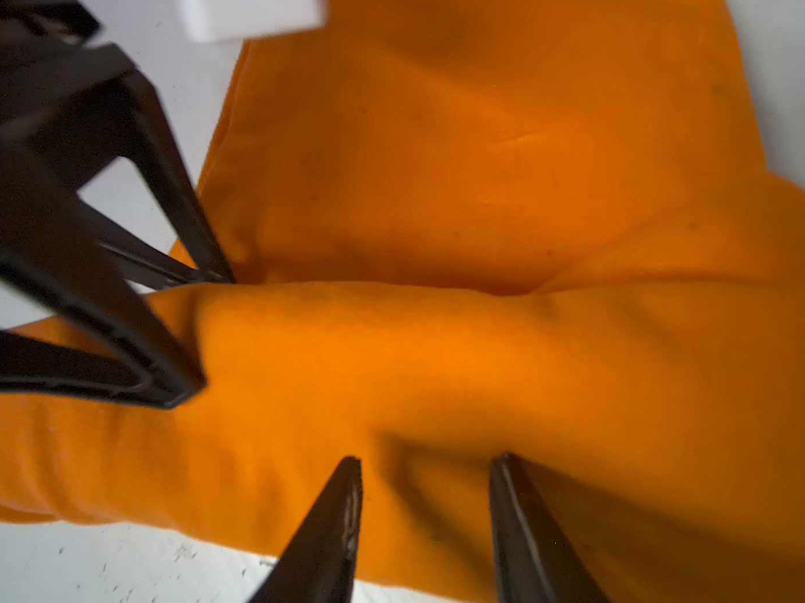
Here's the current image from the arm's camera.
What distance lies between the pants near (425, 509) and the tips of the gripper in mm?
12mm
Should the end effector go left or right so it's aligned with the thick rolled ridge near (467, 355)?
Right
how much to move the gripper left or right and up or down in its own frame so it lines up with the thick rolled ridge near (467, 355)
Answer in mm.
11mm to the right, 20mm up
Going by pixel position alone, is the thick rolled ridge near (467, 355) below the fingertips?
No
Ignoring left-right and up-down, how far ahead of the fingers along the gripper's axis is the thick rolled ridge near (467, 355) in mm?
18mm
